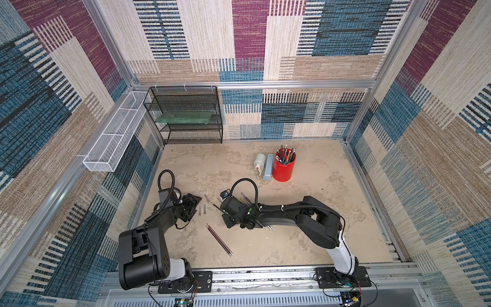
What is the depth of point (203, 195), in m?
0.994
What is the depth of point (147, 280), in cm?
42.7
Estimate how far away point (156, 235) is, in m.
0.460
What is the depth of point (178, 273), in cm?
60.7
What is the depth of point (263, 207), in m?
0.662
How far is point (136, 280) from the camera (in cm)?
42.1
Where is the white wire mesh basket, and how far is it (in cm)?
(104, 155), 71.3 cm
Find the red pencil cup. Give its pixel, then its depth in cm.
(281, 174), 104.0 cm
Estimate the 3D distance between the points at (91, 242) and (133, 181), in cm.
31.7
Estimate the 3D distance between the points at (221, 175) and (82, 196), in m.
0.582
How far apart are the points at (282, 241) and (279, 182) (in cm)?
30.1
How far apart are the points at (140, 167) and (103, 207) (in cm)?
29.9
